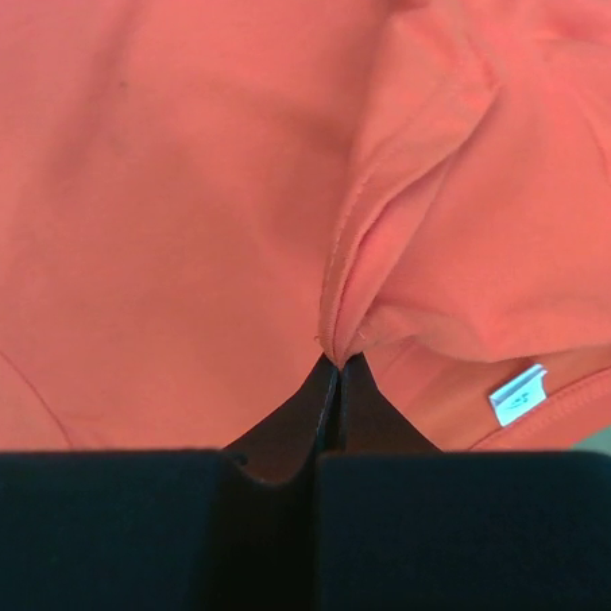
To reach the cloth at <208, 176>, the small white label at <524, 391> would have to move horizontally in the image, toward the left.
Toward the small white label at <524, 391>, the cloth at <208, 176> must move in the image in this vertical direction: down.
